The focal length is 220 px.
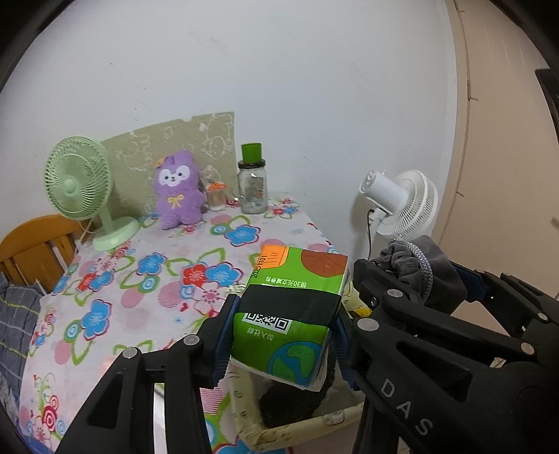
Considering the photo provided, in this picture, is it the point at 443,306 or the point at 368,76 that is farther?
the point at 368,76

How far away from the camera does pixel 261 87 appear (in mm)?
508

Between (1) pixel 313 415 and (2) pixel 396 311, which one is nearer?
(2) pixel 396 311

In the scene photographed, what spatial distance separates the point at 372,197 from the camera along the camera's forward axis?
25.34 inches

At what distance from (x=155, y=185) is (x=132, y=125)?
218 mm

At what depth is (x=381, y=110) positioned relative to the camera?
62.7cm

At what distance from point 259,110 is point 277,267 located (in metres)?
0.601

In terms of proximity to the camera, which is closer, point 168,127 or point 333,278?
point 333,278

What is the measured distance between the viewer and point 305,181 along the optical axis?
715mm

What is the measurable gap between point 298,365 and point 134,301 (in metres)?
0.356

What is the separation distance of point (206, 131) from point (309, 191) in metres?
0.403

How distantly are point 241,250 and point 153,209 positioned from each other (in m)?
0.401

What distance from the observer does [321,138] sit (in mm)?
643

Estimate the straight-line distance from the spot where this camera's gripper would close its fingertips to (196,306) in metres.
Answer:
0.235

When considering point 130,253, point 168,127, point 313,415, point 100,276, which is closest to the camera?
point 313,415

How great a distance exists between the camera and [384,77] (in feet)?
1.802

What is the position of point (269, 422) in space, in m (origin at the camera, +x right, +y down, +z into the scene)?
(-0.012, 0.166, 0.148)

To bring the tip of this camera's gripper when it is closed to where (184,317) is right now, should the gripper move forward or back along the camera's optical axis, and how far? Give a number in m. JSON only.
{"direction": "forward", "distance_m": 0.161}

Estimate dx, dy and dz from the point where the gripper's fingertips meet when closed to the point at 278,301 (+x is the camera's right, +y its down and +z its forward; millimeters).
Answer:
(-1, -8, -33)

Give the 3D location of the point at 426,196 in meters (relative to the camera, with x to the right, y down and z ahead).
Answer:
(0.449, -0.148, 0.546)

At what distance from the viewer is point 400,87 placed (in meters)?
0.580

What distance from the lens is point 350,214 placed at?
84.6cm

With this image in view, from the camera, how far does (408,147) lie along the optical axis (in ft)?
2.420

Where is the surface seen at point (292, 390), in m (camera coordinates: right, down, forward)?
(0.010, 0.135, 0.166)

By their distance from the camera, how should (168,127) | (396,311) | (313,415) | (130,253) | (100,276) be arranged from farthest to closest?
(168,127) → (130,253) → (100,276) → (313,415) → (396,311)

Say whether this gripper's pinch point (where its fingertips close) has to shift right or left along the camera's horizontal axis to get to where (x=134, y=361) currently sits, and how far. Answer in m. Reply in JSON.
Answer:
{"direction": "left", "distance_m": 0.053}

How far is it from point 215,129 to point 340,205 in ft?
1.743
